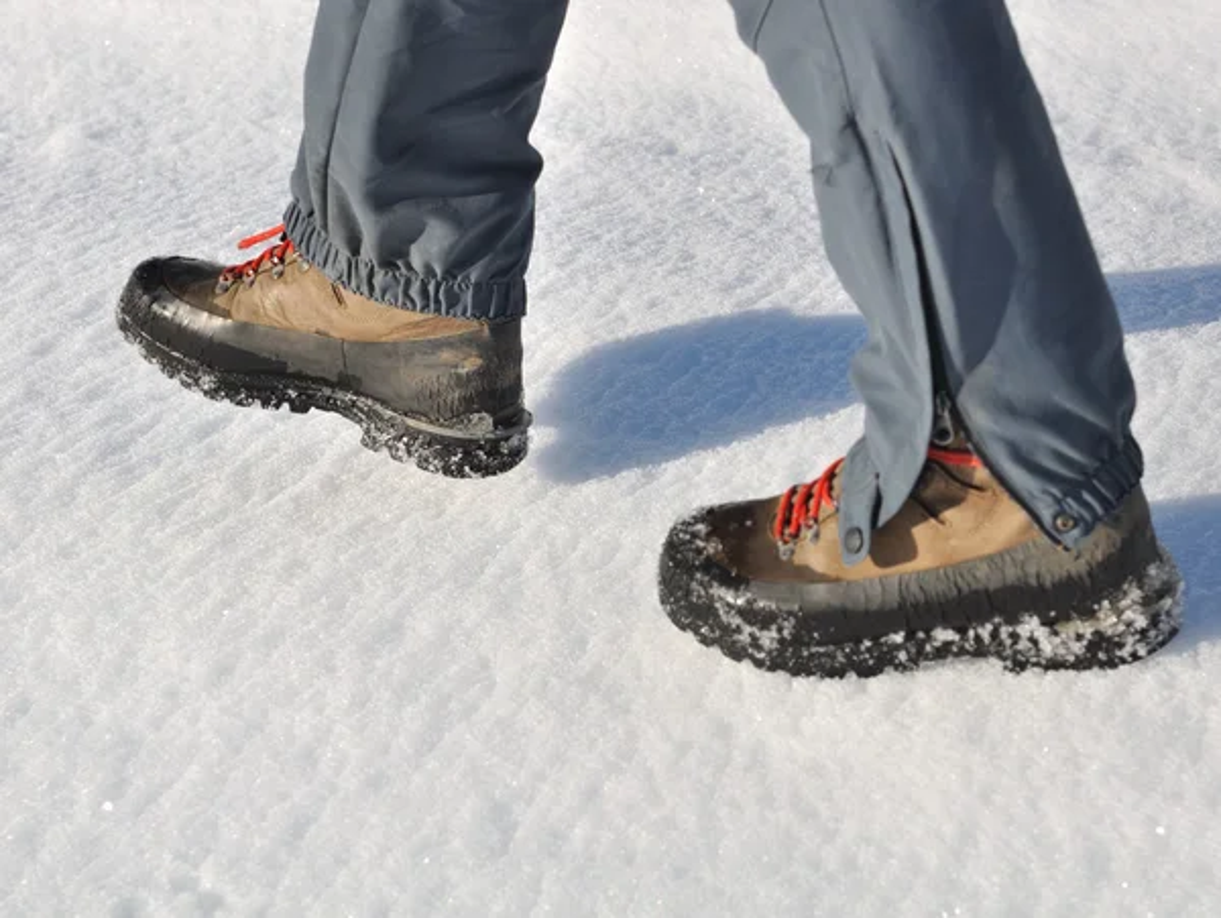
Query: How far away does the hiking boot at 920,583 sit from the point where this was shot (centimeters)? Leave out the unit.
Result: 134.5
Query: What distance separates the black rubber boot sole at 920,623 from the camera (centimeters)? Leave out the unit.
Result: 134.9
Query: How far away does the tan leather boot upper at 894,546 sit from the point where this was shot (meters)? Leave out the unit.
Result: 1.353
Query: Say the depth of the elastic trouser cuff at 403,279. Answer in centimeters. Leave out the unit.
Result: 152.9
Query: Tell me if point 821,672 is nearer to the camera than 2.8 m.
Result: Yes.
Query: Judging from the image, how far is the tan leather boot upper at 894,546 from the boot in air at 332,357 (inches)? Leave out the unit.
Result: 17.3
